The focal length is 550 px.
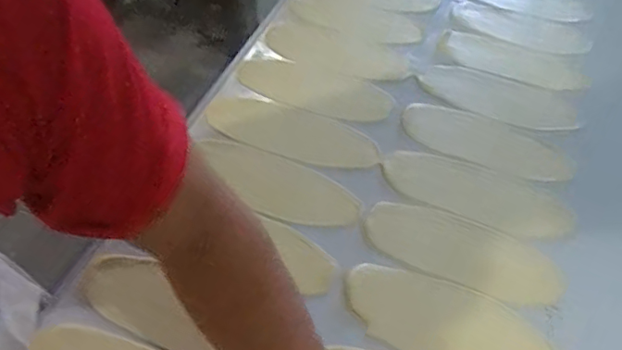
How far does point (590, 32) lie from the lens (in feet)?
3.040

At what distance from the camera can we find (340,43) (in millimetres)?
895

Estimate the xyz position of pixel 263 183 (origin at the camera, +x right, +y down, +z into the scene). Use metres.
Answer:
(-0.058, 0.011, 0.670)

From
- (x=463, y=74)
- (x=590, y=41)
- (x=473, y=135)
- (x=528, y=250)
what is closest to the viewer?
(x=528, y=250)

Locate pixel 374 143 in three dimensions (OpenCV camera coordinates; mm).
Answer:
(84, -42, 729)

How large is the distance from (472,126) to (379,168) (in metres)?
0.164

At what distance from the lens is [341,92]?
79.7 cm

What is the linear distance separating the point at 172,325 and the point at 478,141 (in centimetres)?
45.8

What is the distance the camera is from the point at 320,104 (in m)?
0.783

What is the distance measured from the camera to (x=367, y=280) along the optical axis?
0.594 metres

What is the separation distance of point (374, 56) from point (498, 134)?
23.3 centimetres

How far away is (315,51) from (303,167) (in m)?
0.255

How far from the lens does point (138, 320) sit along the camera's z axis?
55.7 centimetres

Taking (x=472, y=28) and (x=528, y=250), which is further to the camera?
(x=472, y=28)

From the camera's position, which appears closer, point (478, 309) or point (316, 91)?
point (478, 309)

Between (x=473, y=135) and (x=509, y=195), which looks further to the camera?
(x=473, y=135)

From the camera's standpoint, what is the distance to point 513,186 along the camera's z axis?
69.5 centimetres

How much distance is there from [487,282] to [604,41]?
1.803ft

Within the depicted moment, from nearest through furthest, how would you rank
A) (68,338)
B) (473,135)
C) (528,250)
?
1. (68,338)
2. (528,250)
3. (473,135)

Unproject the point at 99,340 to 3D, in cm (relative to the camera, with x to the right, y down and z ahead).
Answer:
(-20.7, 16.2, 53.8)

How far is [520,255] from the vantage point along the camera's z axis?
0.623 m

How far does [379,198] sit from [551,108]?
31.8 centimetres

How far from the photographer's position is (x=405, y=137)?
739mm
